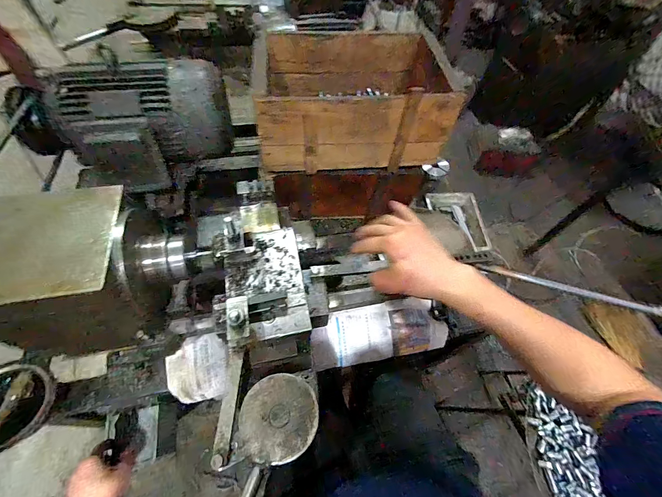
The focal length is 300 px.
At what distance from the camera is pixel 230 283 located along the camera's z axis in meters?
0.452

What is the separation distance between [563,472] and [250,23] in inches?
56.53

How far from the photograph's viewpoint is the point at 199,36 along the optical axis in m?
1.062

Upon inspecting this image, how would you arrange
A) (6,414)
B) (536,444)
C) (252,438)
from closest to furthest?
1. (252,438)
2. (6,414)
3. (536,444)

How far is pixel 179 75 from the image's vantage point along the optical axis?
22.75 inches

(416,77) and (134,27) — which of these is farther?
(134,27)

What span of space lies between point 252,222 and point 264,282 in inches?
6.05

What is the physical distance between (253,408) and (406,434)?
11.72 inches

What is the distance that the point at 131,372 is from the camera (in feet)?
1.892

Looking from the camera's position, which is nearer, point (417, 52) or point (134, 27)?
point (417, 52)

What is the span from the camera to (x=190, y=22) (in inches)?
40.84

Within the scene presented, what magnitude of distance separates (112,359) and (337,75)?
741mm

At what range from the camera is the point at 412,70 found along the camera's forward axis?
67.4cm

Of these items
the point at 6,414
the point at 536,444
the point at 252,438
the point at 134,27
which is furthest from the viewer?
the point at 134,27

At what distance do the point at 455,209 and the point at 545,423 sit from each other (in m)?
0.496

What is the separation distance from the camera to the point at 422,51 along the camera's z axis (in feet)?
2.093

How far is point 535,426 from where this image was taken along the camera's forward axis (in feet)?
1.984

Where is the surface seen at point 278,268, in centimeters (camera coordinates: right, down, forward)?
(-8.1, 3.1, 47.0)

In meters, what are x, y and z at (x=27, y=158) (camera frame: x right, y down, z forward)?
(-0.580, -0.172, 0.579)

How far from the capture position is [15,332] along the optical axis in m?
0.481

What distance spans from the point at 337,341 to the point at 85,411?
462 mm

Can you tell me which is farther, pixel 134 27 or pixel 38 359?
pixel 134 27

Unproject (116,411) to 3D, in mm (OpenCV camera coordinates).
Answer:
(-393, 298, 555)
